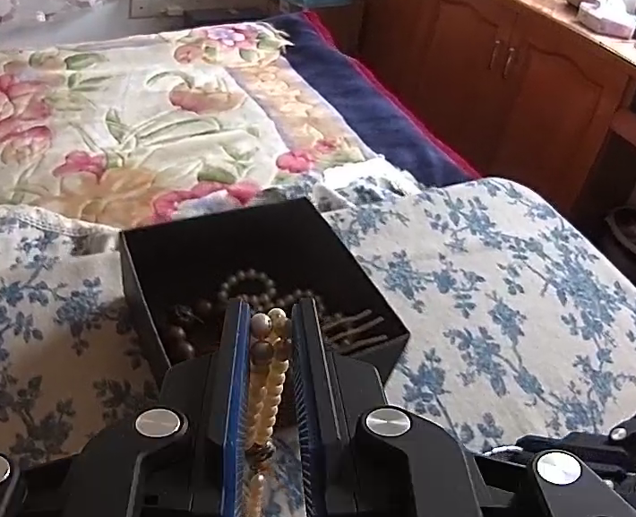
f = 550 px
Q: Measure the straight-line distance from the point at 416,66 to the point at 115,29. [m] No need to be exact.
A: 1.2 m
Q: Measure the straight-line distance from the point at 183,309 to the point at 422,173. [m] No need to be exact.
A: 0.8 m
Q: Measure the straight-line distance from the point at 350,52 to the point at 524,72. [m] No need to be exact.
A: 0.7 m
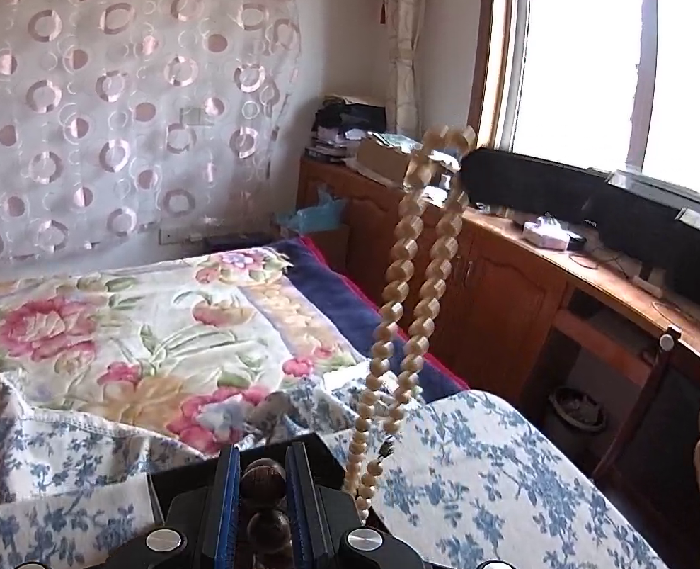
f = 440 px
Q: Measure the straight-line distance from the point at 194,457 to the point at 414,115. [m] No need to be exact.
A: 2.0 m
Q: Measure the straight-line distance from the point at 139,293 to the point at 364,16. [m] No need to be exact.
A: 2.0 m
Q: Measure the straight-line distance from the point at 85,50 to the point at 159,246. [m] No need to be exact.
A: 1.0 m
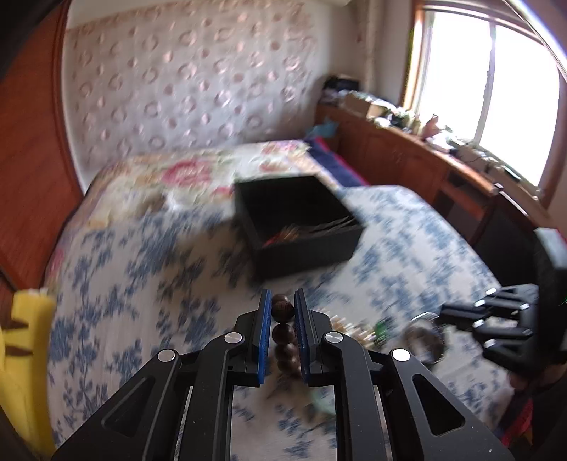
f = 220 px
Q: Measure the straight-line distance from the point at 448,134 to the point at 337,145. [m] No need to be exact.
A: 1.0 m
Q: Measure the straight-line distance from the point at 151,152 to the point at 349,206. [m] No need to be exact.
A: 2.0 m
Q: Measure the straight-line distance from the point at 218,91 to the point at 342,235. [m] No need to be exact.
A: 1.9 m
